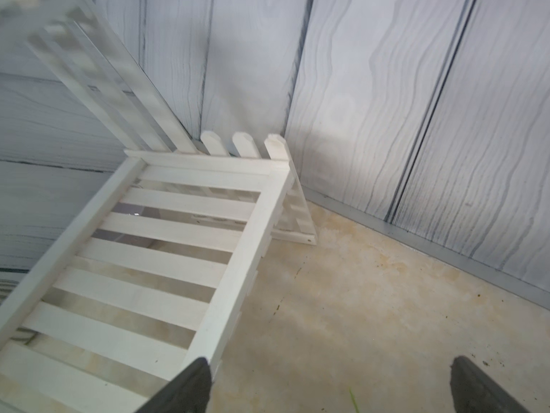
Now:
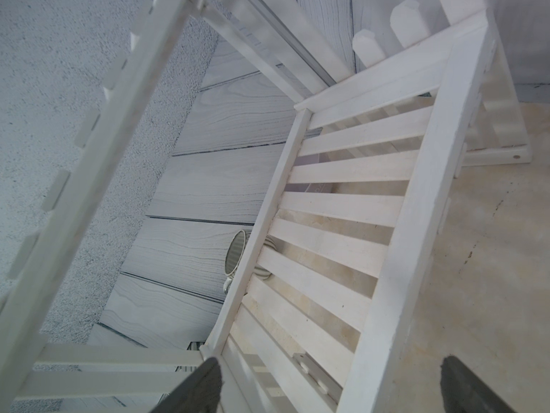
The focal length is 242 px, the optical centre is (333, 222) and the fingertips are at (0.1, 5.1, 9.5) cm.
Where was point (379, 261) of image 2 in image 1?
[198, 316]
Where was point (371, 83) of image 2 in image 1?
[212, 166]
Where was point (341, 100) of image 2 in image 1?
[181, 166]
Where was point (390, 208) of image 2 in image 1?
[215, 273]
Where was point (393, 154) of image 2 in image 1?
[226, 230]
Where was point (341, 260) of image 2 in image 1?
[158, 315]
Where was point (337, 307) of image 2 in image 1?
[148, 363]
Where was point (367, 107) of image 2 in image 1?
[208, 186]
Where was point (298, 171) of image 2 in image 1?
[117, 219]
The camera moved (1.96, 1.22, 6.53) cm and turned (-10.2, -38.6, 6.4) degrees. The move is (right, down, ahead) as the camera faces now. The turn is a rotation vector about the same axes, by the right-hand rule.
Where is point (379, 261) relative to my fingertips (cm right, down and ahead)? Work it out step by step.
In image 1: (198, 316)
Lens distortion: small
With the camera's turn undone = (198, 316) rotated by (10.2, 38.6, -6.4) degrees = (382, 265)
Shift in y = 265 - 261 = 4 px, too small to triangulate
Depth ≈ 14.8 cm
Right of the camera ≈ 2.8 cm
Down from the camera ≈ 2.2 cm
From the fingertips = (right, down, depth) - fingertips = (2.8, 2.2, 14.8) - (0.1, 5.1, 9.5) = (2.7, -2.9, 5.3) cm
Between the fingers? no
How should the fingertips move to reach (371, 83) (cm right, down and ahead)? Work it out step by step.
In image 1: (212, 166)
Lens distortion: small, but non-square pixels can throw off triangulation
Depth ≈ 18.6 cm
Right of the camera ≈ 3.0 cm
Down from the camera ≈ -10.0 cm
From the fingertips = (right, down, depth) - fingertips = (3.0, -10.0, 18.6) - (0.1, 5.1, 9.5) = (2.9, -15.1, 9.1) cm
Between the fingers? no
